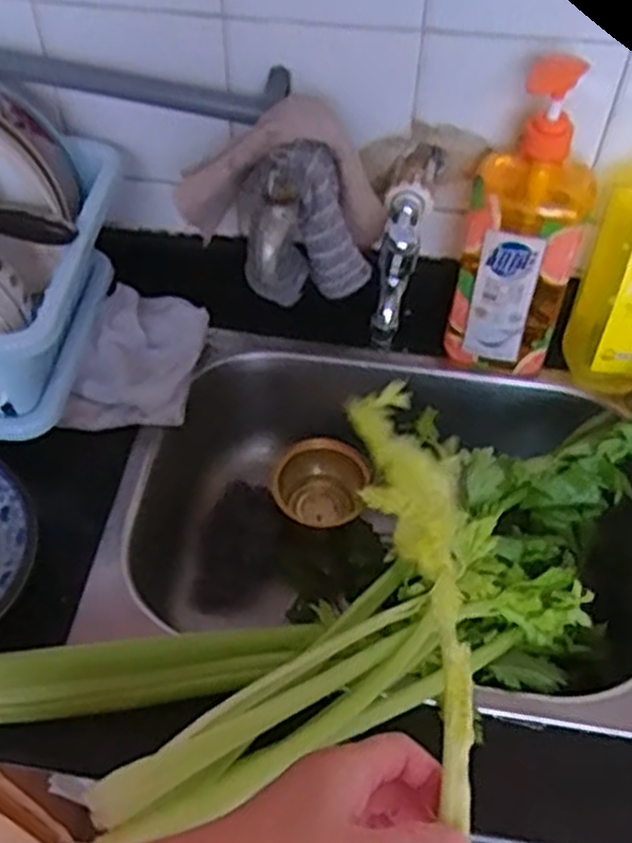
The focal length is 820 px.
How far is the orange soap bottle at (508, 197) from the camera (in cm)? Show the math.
Endpoints: (562, 54), (498, 372)
True size ≈ 26.9 cm
Size in the image = √((562 - 498)² + (372 - 54)²) = 324 px
Depth = focal length · true size / size in the image = 820 · 26.9 / 324 = 68.1 cm
